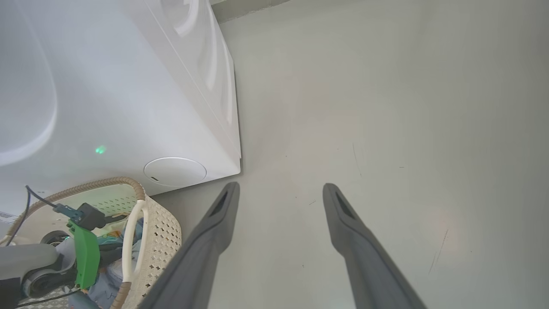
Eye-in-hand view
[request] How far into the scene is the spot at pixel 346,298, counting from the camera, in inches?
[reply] 11.8 inches
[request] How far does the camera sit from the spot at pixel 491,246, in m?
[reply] 0.289 metres
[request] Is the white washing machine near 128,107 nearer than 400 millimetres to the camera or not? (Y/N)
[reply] Y
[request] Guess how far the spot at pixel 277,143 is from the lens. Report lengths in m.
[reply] 0.475 metres
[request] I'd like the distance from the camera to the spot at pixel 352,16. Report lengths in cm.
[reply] 68.5 centimetres
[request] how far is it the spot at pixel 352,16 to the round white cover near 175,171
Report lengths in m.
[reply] 0.715 metres
